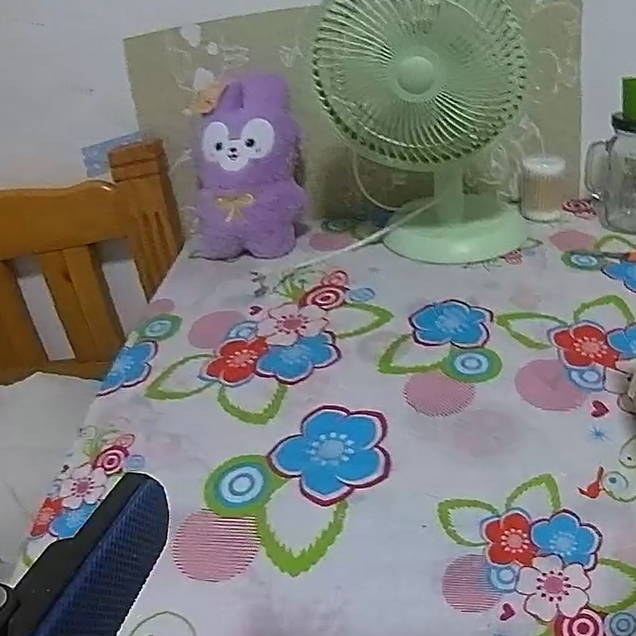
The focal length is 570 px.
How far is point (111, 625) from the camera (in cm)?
7.9
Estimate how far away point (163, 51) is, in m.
0.632
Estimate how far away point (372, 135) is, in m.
0.530
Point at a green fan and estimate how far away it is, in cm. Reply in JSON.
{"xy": [417, 45], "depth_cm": 46.5}
